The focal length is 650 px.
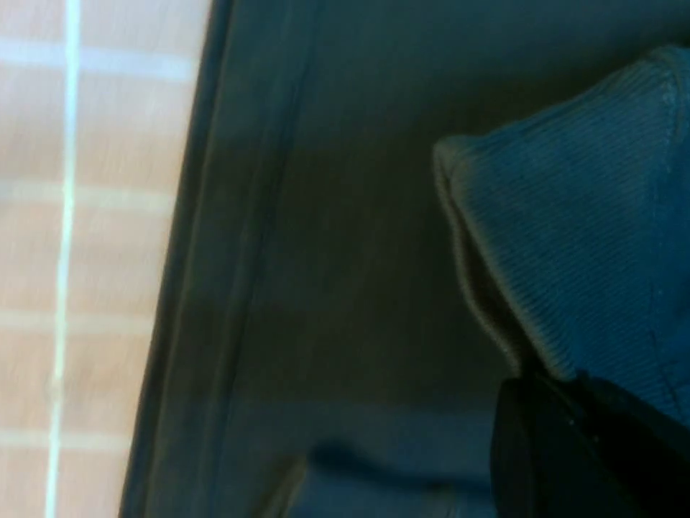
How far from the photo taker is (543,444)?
0.096m

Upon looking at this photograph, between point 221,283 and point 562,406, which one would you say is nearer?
point 562,406

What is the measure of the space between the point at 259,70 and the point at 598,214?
9.6 cm

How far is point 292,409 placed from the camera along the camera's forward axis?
199mm

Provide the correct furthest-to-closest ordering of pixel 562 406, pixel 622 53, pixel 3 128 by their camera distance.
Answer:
1. pixel 622 53
2. pixel 3 128
3. pixel 562 406

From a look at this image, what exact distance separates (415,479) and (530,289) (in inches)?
4.19

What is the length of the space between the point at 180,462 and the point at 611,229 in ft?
0.449

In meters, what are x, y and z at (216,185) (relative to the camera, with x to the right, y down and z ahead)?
(-0.036, -0.021, 0.181)

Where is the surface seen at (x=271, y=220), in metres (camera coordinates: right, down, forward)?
(-0.021, -0.011, 0.186)

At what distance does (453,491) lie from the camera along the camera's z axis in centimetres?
21.5

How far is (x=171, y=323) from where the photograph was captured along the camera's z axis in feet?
0.611

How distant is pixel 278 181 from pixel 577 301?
3.48 inches

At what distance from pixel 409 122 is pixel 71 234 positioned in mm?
100

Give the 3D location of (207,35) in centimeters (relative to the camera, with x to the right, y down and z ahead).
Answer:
(-3.7, -6.0, 17.4)

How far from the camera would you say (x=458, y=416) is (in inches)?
8.28

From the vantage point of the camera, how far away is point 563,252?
5.24 inches

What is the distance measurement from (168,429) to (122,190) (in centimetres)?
7.2

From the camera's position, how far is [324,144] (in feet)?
0.608

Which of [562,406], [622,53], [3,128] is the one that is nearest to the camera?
[562,406]

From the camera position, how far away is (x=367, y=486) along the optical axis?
209mm

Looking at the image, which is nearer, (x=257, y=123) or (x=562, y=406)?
(x=562, y=406)

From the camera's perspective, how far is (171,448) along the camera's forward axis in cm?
19.3
